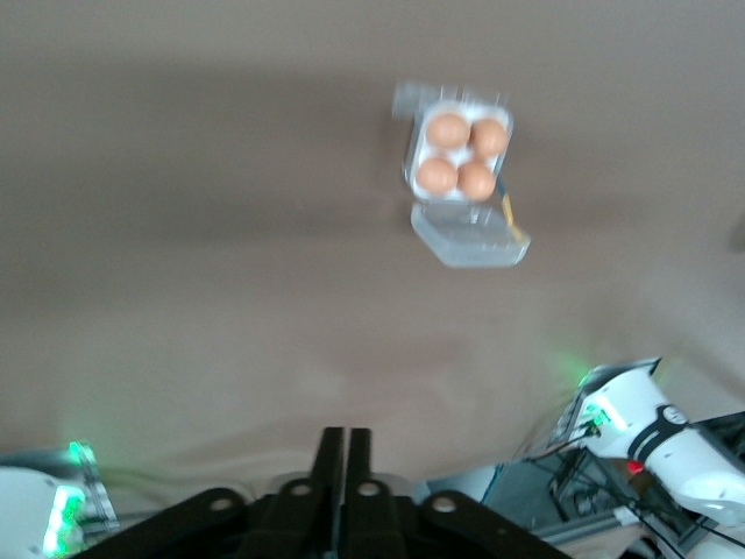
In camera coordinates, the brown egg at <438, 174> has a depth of 46cm.
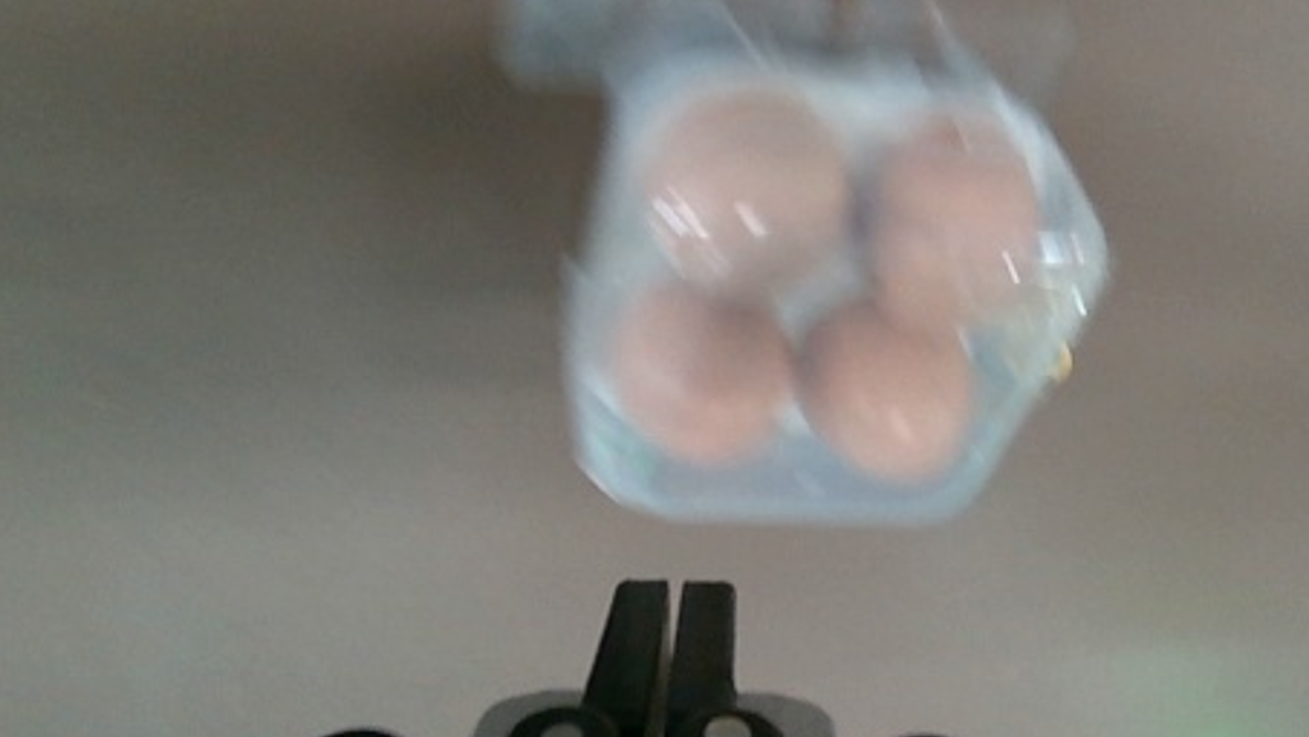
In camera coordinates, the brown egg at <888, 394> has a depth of 25cm.
